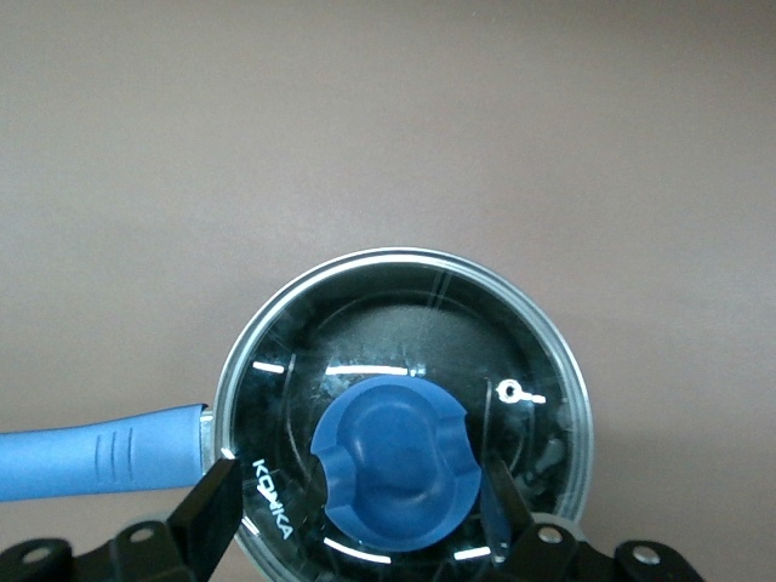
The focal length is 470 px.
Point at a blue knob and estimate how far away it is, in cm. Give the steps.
Position in the image: (394, 463)
Edges: (376, 378), (417, 550)
Span in pixels = √((417 − 376)² + (550 − 378)²) = 177 px
Real span ≈ 6.0 cm
Depth = focal length × real span ÷ span in pixels = 470 × 6.0 ÷ 177 = 15.9 cm
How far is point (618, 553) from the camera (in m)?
0.100
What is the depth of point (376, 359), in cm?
25.1
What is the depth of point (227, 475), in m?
0.140
